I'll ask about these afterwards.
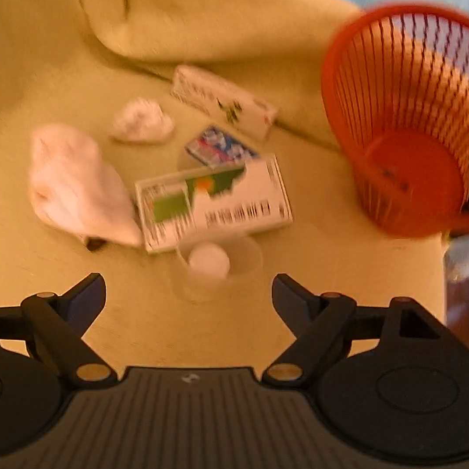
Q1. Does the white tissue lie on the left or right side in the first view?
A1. left

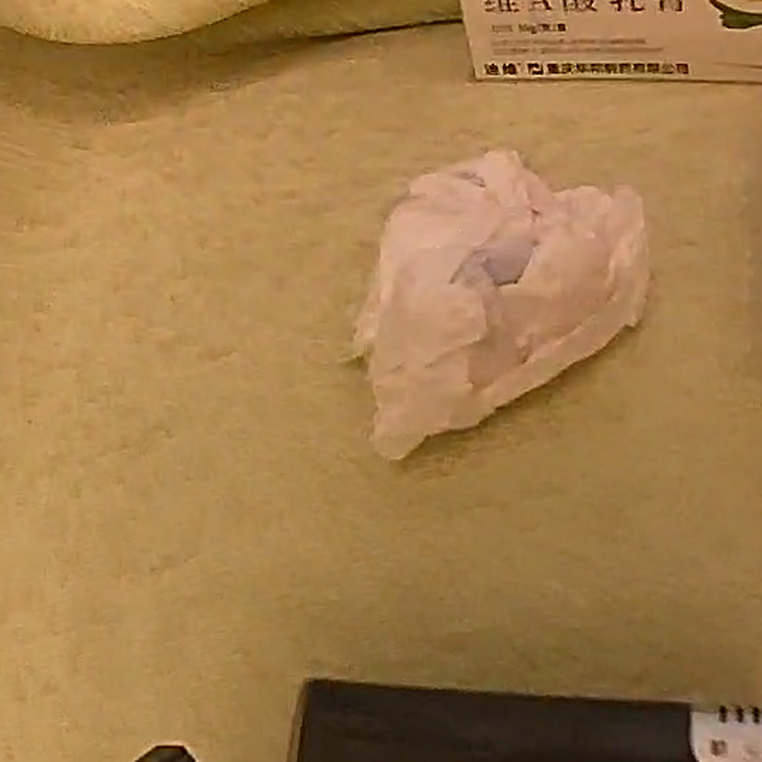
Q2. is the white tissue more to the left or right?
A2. right

